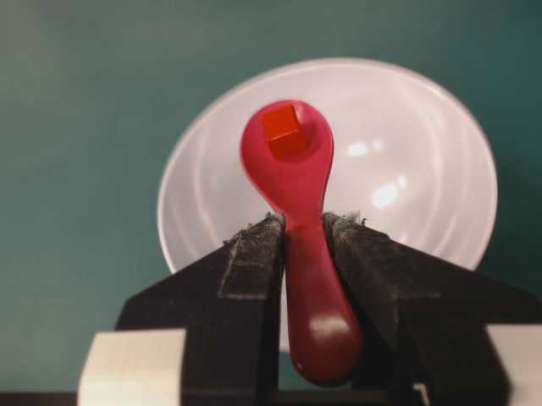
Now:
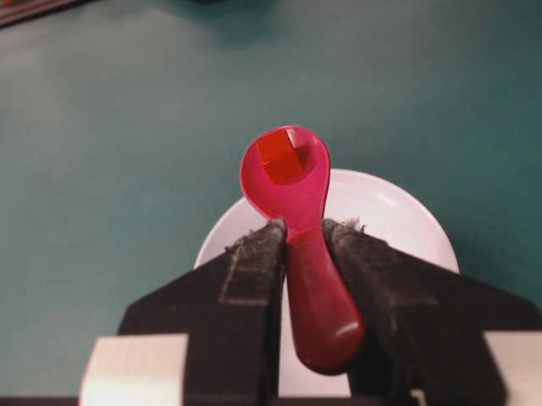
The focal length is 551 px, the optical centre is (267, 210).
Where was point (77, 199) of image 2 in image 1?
[50, 125]
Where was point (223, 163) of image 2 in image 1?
[217, 88]
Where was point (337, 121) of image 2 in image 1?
[348, 44]
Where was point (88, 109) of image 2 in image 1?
[72, 37]
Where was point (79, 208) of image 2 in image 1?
[51, 135]
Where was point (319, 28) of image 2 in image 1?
out of view
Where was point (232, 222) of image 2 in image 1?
[218, 128]
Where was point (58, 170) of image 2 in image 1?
[33, 97]
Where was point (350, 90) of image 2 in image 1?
[364, 12]
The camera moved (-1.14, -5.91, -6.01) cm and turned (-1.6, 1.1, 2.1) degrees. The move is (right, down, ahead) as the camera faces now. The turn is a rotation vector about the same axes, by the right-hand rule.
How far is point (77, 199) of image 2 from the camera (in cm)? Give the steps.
In image 1: (50, 125)
Lens distortion: small
Without the rotation = (50, 125) rotated by (1.6, -1.1, -2.1) degrees = (33, 117)
Disparity in y = 117 - 199 = -82 px
Pixels from centre = 117 - 210 = -93 px
Depth = (focal length · move down - pixels from centre · move ahead) / disparity = (551 · (-5.91) - (-93) · (-6.01)) / (-82) = (-3256.41 - 558.93) / (-82) = -3815.34 / (-82) = 46.5 cm
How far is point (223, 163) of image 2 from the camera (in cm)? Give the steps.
In image 1: (217, 88)
Lens distortion: small
Without the rotation = (217, 88) rotated by (1.6, -1.1, -2.1) degrees = (201, 74)
Disparity in y = 74 - 163 = -89 px
Pixels from centre = 74 - 210 = -136 px
Depth = (focal length · move down - pixels from centre · move ahead) / disparity = (551 · (-5.91) - (-136) · (-6.01)) / (-89) = (-3256.41 - 817.36) / (-89) = -4073.77 / (-89) = 45.8 cm
